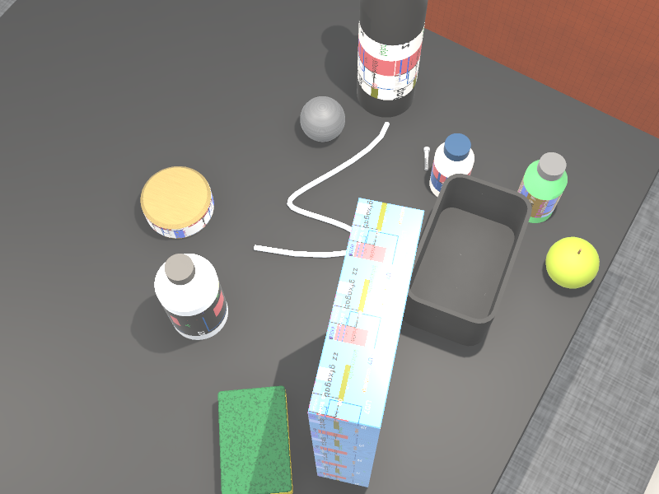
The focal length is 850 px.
more distant of the bottle at (451, 160) / the box at (362, 340): the bottle
the spot at pixel (196, 321)-the spot at pixel (385, 156) closer to camera: the spot at pixel (196, 321)
range to the spot at pixel (444, 155): 981 mm
the spot at pixel (165, 181) range from camera: 1023 mm
the spot at pixel (195, 313) camera range: 899 mm
